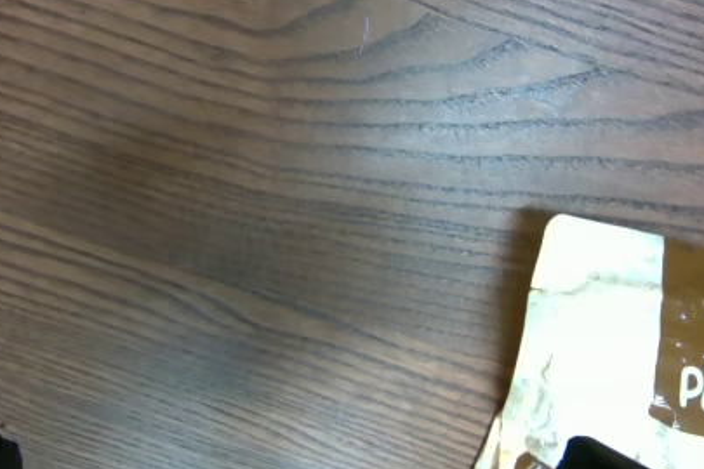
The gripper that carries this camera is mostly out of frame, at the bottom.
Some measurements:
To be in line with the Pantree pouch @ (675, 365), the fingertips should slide 13.4 centimeters right.
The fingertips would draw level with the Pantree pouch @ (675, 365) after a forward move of 8.5 centimeters.
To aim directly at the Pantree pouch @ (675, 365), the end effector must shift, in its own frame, down.
